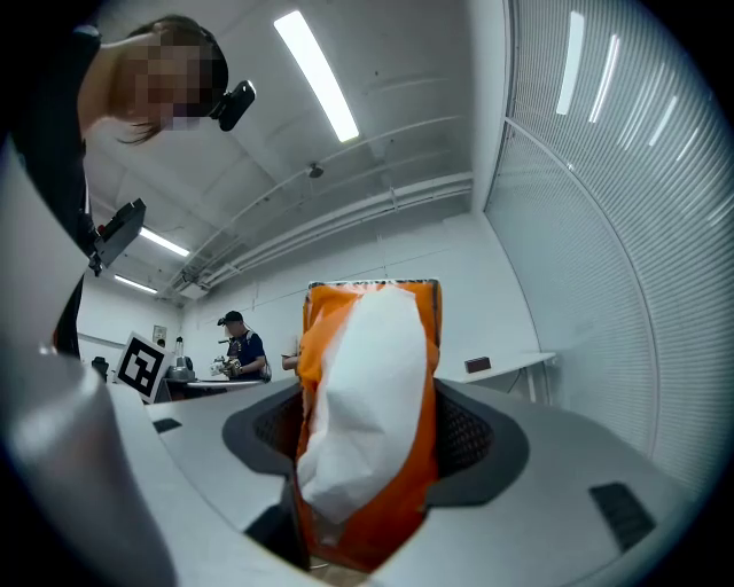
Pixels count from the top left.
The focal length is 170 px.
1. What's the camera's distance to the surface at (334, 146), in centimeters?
approx. 224.5 centimeters
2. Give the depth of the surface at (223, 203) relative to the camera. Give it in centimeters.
approx. 261.1 centimeters
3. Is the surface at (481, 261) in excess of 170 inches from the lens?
no
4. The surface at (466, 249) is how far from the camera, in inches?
approx. 86.8 inches
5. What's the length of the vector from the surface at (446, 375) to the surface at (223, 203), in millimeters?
approx. 4803 millimeters
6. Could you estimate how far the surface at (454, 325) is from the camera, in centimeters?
approx. 198.0 centimeters
